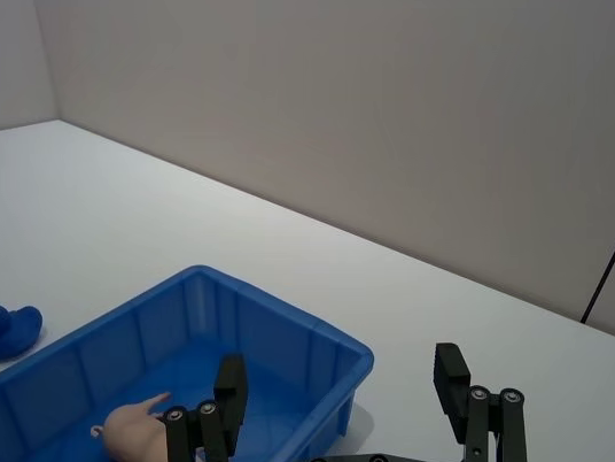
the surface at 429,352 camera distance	16.3 in
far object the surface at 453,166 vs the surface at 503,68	the surface at 453,166
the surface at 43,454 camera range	11.9 in
